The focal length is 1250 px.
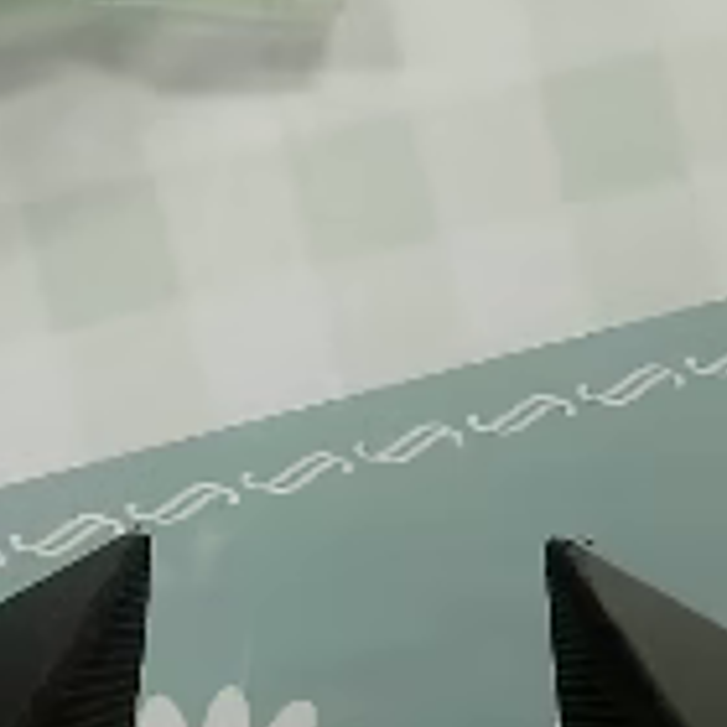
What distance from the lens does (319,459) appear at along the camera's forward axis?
0.369 metres

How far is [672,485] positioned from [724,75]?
0.411 ft

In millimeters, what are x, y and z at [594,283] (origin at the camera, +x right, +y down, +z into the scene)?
(69, -24, 376)

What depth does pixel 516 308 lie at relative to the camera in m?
0.374

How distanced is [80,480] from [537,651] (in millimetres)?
145

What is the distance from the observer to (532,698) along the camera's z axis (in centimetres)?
37.5

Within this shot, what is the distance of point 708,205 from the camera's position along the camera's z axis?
379 millimetres

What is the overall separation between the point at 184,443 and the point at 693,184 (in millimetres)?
171

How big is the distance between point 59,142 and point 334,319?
0.094m

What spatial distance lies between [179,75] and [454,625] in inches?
7.16

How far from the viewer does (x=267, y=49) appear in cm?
36.6

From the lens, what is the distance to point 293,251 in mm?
368

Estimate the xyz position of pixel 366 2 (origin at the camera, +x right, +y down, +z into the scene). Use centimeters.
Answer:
(0.1, -10.6, 36.9)

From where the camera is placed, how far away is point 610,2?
14.76 inches

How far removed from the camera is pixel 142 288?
0.364 metres

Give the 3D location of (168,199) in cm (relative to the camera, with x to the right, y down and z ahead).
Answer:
(-5.7, -4.8, 36.5)

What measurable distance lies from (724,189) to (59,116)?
19.9 centimetres

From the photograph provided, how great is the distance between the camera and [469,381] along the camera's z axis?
37.3 cm
